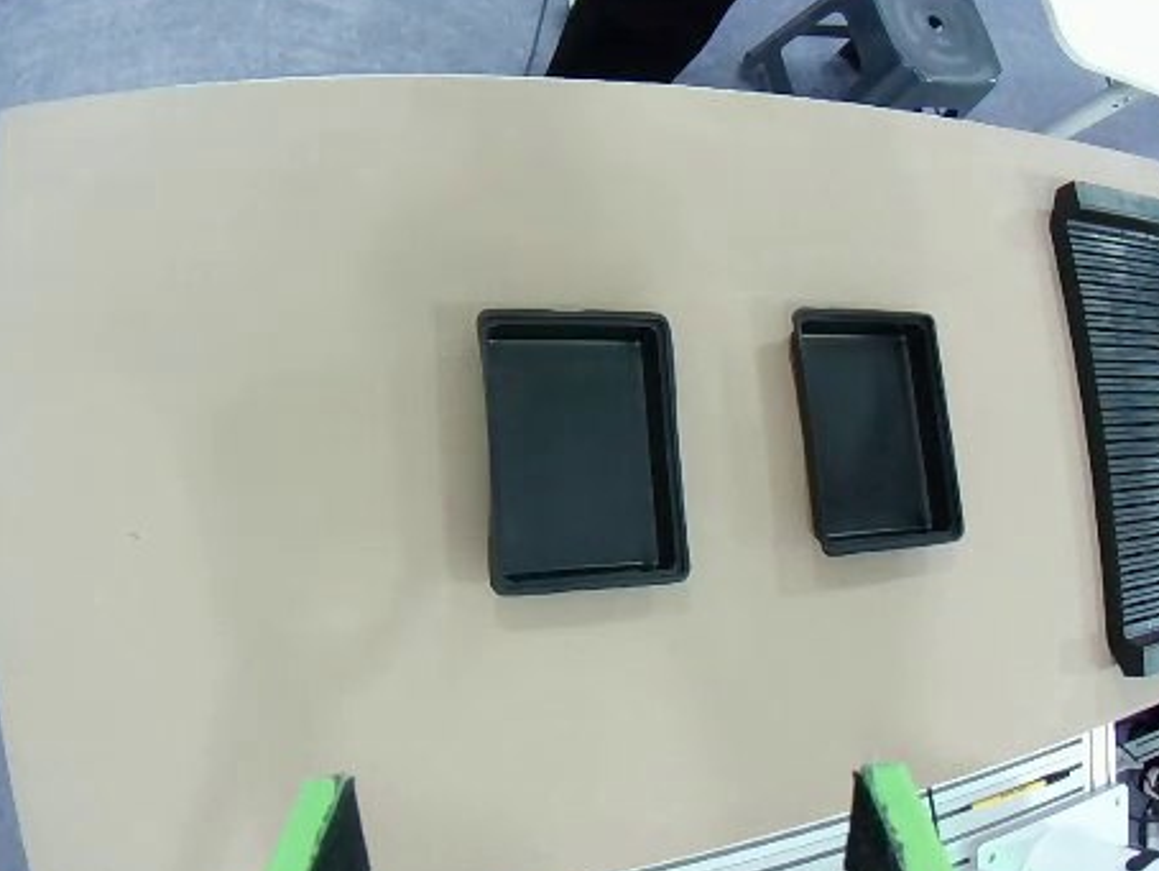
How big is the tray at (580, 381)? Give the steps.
Real size ≈ 19.0 cm
Edge pixels: (577, 311), (589, 589)
Size in the image = √((589 − 577)² + (589 − 311)²) = 278 px
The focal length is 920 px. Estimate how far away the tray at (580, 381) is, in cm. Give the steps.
Distance from the camera = focal length × real size / size in the image = 920 × 19.0 / 278 = 62.9 cm
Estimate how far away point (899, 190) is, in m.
0.760
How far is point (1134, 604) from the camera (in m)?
0.783
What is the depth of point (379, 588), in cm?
59.4
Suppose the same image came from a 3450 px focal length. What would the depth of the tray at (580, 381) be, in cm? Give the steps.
Distance from the camera = focal length × real size / size in the image = 3450 × 19.0 / 278 = 235.8 cm
